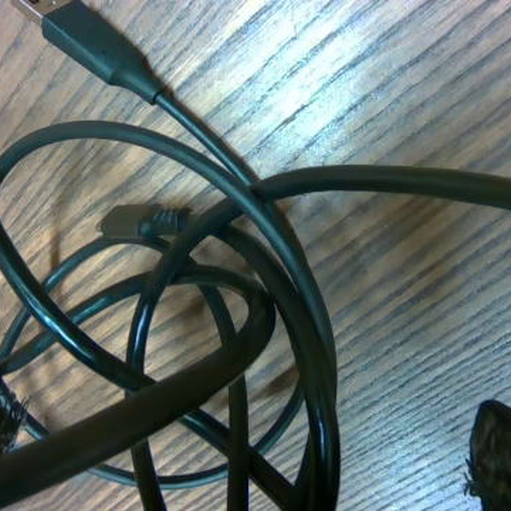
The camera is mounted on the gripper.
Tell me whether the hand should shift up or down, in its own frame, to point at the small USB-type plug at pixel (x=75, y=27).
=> You'd move up.
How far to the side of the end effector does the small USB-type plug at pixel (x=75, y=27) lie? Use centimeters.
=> Approximately 5 cm left.
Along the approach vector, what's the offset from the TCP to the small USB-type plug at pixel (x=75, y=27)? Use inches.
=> That'd be 3 in.
